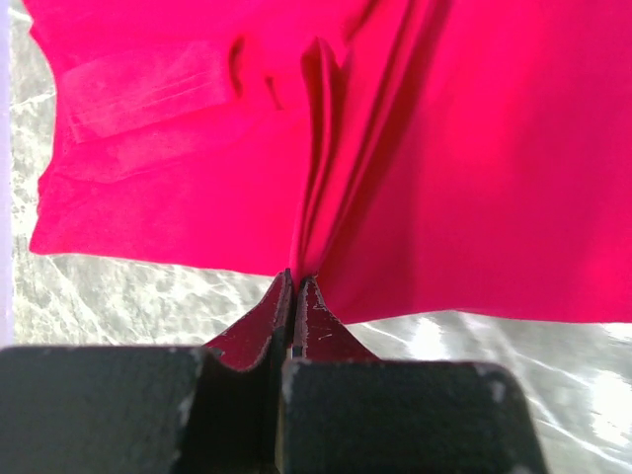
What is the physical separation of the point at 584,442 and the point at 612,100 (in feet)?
0.561

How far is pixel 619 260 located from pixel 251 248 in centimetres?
20.5

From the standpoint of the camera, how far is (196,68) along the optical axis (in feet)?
0.811

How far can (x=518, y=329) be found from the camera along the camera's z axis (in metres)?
0.209

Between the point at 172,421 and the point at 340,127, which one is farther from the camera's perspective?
the point at 340,127

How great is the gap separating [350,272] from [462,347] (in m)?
0.084

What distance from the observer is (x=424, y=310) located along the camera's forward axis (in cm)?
20.6

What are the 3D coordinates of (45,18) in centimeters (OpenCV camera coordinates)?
(-22.8, -18.8, 32.5)

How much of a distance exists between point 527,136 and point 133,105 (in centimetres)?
25.9

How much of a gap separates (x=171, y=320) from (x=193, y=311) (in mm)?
24

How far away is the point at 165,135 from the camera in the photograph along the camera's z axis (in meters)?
0.283

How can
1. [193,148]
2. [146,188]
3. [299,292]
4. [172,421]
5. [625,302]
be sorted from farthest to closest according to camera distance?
[146,188] → [193,148] → [625,302] → [299,292] → [172,421]

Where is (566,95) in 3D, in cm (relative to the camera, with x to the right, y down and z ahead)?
(11.7, -6.7, 17.7)

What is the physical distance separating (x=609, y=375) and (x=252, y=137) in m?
0.244

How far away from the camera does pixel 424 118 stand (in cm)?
20.0

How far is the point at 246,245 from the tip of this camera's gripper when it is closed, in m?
0.126

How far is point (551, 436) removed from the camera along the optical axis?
0.205 m

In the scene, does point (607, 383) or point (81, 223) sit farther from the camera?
point (81, 223)

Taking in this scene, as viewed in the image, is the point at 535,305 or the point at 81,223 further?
the point at 81,223

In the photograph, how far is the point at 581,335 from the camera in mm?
197

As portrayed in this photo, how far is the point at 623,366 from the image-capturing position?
191mm

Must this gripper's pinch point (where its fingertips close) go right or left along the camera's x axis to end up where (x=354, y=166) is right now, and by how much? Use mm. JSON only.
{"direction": "right", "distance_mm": 25}

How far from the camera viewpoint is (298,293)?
0.401ft

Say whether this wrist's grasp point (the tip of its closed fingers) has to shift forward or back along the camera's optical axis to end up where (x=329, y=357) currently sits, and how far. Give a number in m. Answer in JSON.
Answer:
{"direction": "back", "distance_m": 0.075}

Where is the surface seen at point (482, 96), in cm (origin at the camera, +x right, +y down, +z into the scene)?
(8.3, -7.1, 19.0)

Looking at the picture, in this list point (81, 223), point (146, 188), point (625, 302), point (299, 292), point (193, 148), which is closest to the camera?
point (299, 292)

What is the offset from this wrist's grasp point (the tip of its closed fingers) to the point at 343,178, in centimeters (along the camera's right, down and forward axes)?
(2.0, -4.7, 3.9)
